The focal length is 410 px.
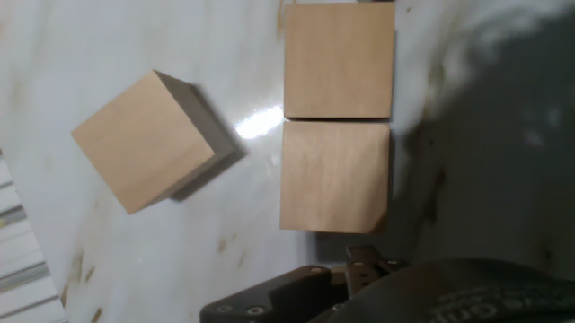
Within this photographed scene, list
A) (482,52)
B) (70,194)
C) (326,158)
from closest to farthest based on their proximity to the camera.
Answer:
(326,158)
(482,52)
(70,194)

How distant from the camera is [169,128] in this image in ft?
0.739

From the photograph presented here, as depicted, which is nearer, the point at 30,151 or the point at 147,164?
the point at 147,164

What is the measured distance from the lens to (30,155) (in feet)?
0.961

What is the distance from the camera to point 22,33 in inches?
11.35

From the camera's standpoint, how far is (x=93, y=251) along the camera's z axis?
11.55 inches

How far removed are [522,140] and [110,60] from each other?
0.931 feet

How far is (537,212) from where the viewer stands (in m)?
0.269

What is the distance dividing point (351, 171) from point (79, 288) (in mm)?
219

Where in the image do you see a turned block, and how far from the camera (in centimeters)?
(148, 142), 22.6 centimeters

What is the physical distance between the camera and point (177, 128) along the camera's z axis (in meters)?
0.225

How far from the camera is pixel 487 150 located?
0.884 ft

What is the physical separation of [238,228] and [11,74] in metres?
0.196

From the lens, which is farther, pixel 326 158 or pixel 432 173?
pixel 432 173

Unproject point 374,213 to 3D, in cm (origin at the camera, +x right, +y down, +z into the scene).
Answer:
(4.4, 2.8, 22.0)

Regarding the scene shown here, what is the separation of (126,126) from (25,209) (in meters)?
0.134

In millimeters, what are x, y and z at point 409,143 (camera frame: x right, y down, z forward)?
(78, -13, 273)

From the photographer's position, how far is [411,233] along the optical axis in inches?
10.87
